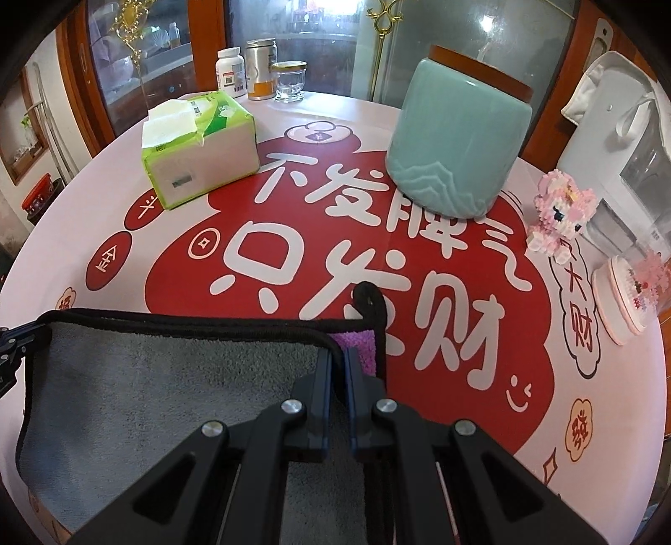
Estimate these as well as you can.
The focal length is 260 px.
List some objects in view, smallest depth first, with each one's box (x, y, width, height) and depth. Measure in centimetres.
light blue ceramic jar: [386, 46, 146, 172]; 13.5 cm
green tissue pack: [141, 91, 119, 118]; 15.8 cm
small glass jar: [272, 61, 35, 42]; 28.7 cm

